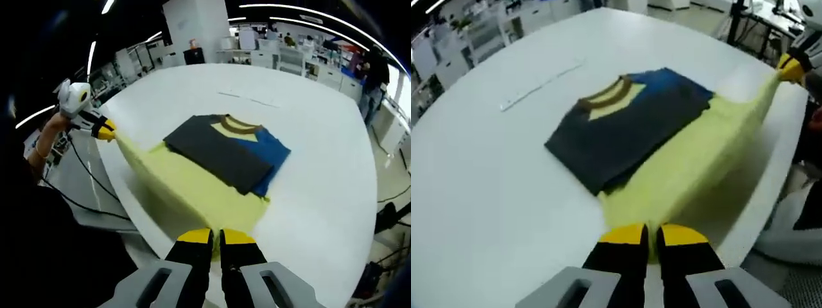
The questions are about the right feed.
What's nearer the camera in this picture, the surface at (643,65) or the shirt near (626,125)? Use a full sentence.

Between the surface at (643,65) and the shirt near (626,125), the lens is nearest to the shirt near (626,125).

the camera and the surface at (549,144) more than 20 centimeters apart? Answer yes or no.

yes

